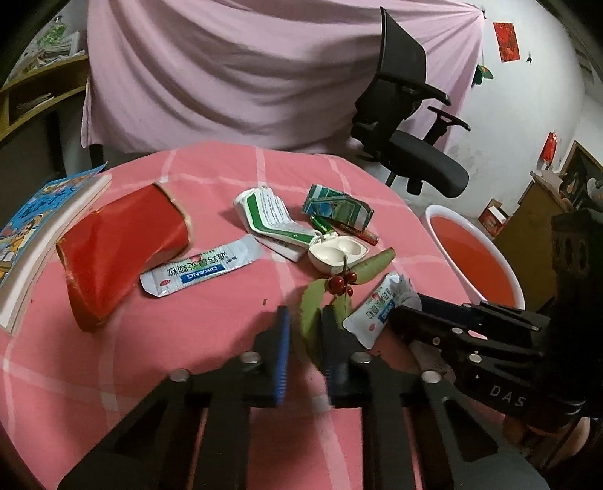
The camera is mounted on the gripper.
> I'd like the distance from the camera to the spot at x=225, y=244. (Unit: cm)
14.7 centimeters.
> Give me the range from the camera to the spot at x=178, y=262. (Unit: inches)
5.0 inches.
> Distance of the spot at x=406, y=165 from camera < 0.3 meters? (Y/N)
N.
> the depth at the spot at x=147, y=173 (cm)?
19.6 centimeters.
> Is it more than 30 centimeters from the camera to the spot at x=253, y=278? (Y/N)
N.
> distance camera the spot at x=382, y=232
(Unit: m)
0.233 meters.
